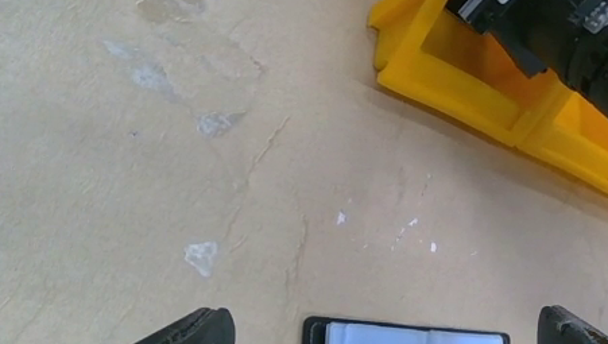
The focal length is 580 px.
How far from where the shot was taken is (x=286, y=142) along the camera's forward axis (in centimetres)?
33.3

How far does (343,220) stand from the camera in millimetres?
337

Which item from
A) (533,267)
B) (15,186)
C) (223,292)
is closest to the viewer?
(15,186)

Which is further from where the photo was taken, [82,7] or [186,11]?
[186,11]

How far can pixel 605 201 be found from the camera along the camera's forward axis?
0.48 metres

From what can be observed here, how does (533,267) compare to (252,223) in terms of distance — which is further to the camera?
(533,267)

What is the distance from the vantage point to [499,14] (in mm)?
291

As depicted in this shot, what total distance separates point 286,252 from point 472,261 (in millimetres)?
140

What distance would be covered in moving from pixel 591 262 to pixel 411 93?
228 mm

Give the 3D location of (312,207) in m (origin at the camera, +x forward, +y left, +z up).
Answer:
(0.329, -0.006, -0.020)

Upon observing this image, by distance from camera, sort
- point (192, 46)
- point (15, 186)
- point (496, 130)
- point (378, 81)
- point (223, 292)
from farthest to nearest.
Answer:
point (496, 130) > point (378, 81) > point (192, 46) > point (223, 292) > point (15, 186)

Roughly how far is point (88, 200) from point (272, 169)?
92 millimetres

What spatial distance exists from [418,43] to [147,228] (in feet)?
0.57

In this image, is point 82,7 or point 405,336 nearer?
point 82,7

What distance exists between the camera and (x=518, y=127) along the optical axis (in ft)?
1.25

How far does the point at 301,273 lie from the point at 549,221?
227 millimetres

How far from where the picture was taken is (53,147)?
0.903 feet

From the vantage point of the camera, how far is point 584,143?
0.40 meters

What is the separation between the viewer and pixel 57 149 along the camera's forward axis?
0.905 feet

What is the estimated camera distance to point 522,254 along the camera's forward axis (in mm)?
406

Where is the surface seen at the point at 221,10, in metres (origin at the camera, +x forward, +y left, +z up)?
(0.335, 0.042, 0.087)

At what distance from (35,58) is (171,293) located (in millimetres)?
118

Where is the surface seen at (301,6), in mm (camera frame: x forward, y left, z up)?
(364, 0, 99)
